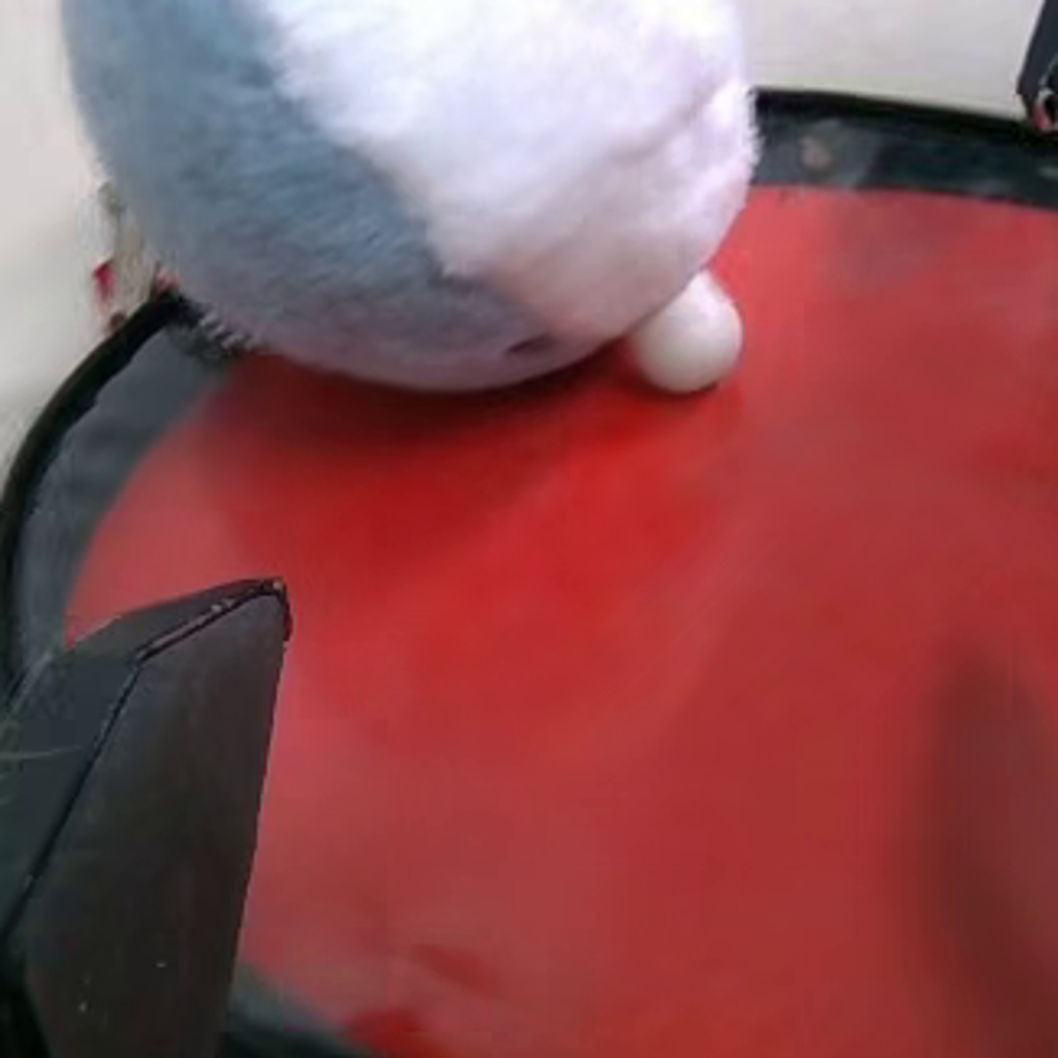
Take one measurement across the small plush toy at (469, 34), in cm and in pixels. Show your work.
Actual size ≈ 7.4 cm
Opposite edges: (66, 34), (737, 34)
Size in pixels = 737 - 66 = 671 px
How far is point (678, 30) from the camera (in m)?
0.140
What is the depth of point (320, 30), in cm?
12.3
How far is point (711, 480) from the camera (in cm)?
15.1
